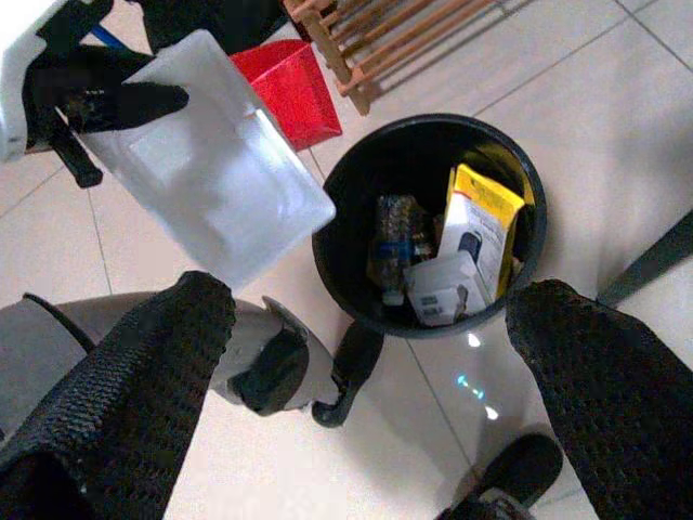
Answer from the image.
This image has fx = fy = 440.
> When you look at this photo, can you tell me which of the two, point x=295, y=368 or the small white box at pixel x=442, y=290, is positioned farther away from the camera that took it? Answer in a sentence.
Depth comparison of point x=295, y=368 and the small white box at pixel x=442, y=290: the farther is the small white box at pixel x=442, y=290.
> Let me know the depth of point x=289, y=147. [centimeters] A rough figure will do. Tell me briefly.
The camera depth at point x=289, y=147 is 33 cm.
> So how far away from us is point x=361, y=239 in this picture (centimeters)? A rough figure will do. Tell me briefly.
The distance from the camera to point x=361, y=239 is 64 cm.
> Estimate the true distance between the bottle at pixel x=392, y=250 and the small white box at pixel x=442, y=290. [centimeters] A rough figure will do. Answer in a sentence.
Going straight from the bottle at pixel x=392, y=250 to the small white box at pixel x=442, y=290 covers 9 cm.
